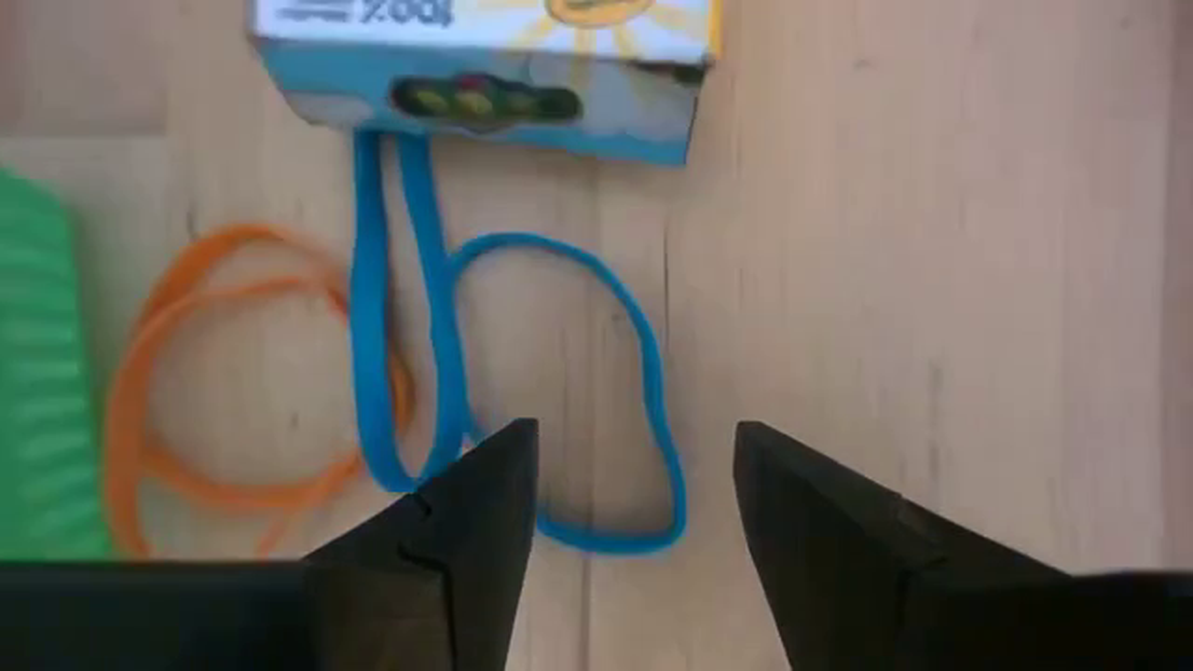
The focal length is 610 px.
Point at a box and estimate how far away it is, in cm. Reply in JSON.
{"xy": [569, 75], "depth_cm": 9.5}
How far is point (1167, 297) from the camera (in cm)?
11.8
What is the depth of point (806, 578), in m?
0.079
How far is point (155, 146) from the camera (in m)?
0.129
